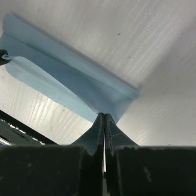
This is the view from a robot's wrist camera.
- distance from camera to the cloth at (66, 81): 15.7 cm
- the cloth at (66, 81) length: 14.2 cm
